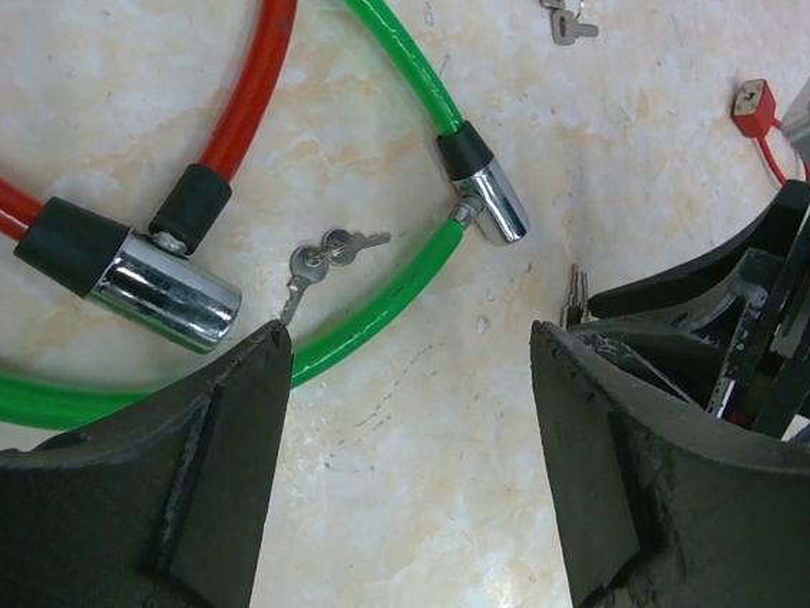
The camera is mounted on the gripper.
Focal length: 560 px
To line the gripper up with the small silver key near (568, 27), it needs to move 8.6 cm to the right.
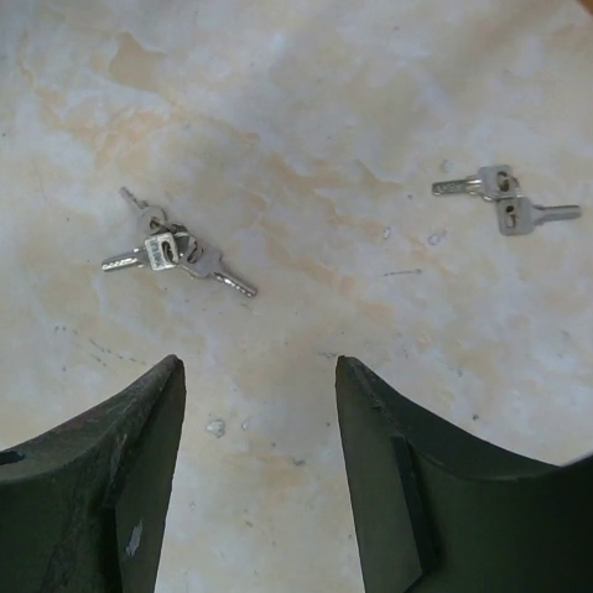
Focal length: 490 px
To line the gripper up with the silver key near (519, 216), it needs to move 12.6 cm to the right.
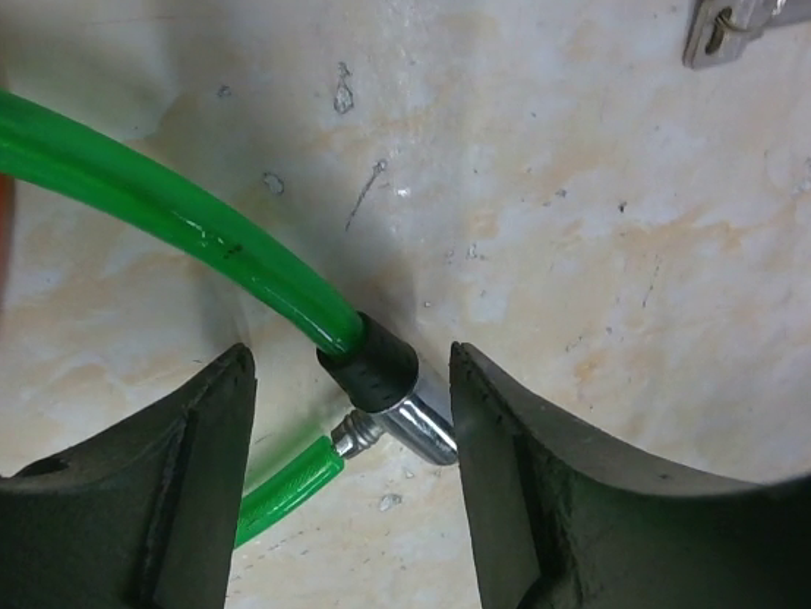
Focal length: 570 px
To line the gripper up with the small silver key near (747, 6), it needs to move 9.4 cm to the right.
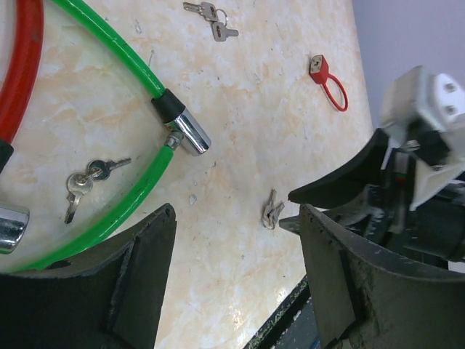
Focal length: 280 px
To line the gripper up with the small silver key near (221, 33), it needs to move 1.8 cm to the left.
